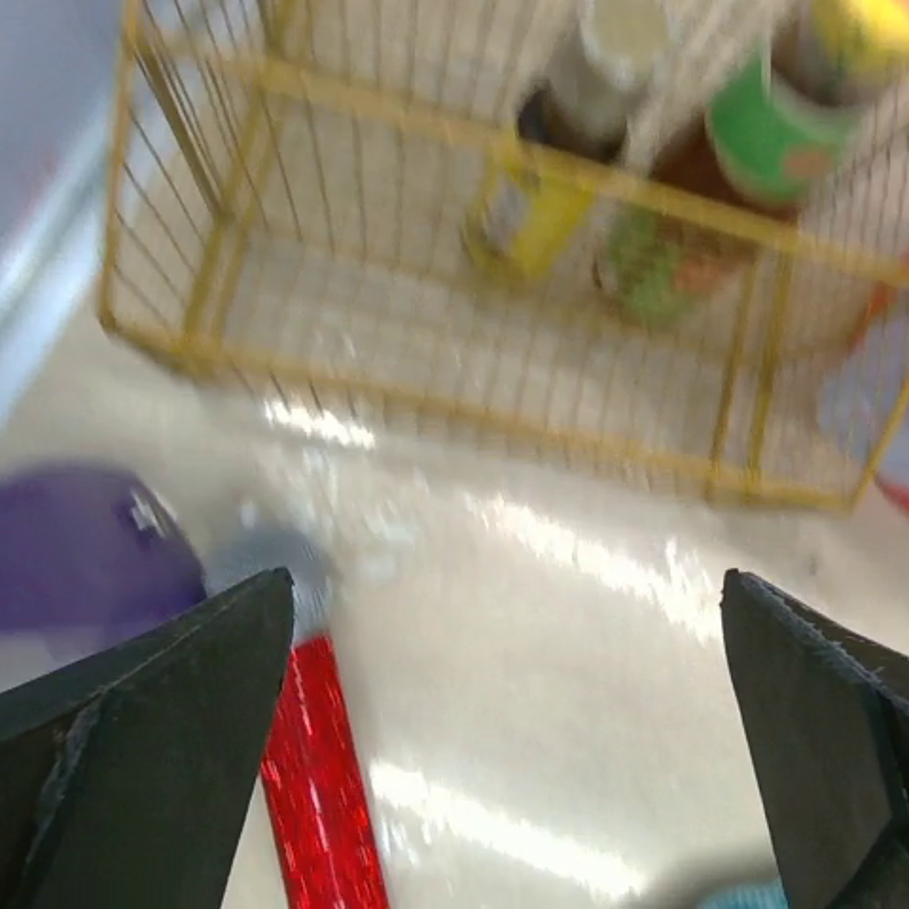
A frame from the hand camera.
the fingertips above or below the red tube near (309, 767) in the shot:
above
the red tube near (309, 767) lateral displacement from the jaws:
8.7 cm to the left
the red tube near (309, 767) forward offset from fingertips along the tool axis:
2.4 cm
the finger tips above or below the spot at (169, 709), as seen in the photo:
above
